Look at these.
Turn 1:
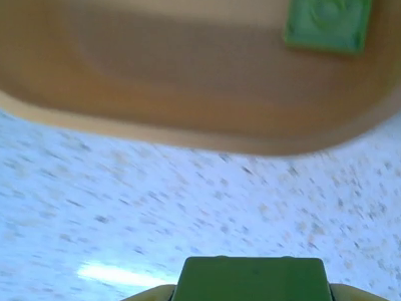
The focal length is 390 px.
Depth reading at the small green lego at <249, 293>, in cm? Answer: 7.6 cm
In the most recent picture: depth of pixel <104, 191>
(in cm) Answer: 20.0 cm
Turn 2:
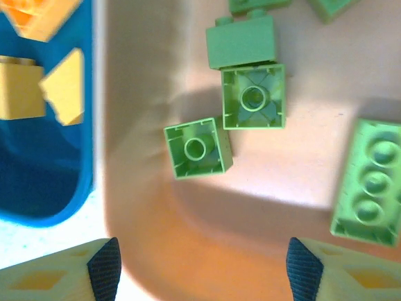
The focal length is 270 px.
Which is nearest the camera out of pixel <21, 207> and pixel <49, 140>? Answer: pixel <21, 207>
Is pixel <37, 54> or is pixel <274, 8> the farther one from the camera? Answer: pixel <37, 54>
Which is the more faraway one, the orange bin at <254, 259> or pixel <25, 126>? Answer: pixel <25, 126>
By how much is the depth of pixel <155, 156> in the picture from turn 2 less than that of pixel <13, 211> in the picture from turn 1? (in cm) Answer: 4.8 cm
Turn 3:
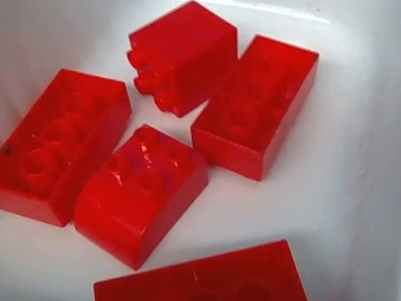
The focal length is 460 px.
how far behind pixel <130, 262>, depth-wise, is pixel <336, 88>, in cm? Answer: 5.6 cm
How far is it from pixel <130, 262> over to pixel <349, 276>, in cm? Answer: 8.0 cm
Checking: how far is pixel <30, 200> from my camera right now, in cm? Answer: 16.9 cm
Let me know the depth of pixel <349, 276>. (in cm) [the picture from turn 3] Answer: 16.4 cm
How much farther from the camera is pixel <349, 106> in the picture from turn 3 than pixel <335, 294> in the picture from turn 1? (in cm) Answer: 13.7 cm
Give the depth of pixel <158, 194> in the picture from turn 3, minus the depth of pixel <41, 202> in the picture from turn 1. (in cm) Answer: -4.3 cm
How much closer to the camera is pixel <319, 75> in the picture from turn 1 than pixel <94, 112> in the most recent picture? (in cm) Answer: 2.6 cm
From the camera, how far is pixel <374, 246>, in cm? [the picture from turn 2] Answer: 15.3 cm
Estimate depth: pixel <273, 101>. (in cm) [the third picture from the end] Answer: 17.0 cm
